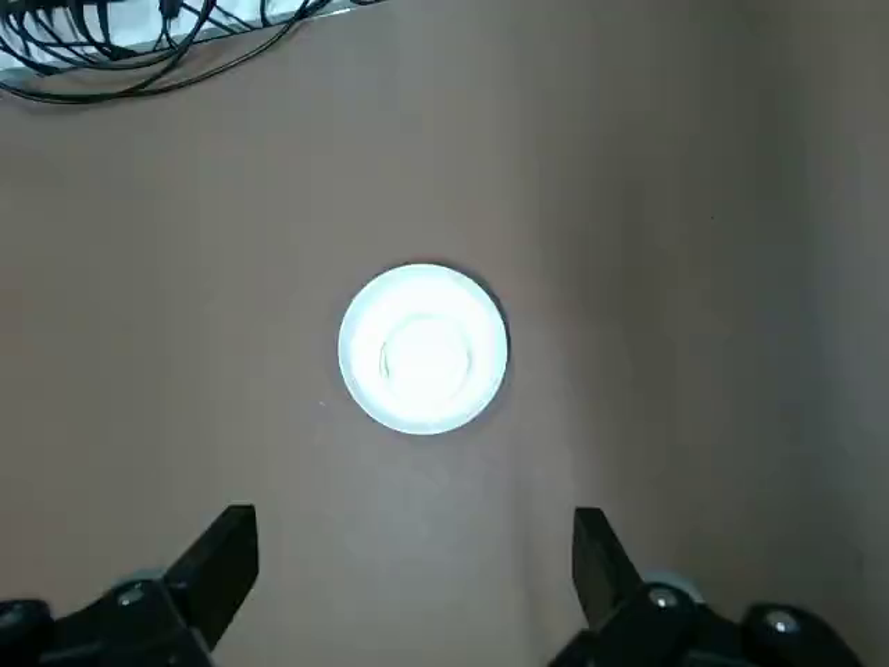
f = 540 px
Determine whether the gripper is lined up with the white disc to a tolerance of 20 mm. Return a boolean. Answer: false
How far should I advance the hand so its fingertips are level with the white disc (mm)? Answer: 448 mm more.
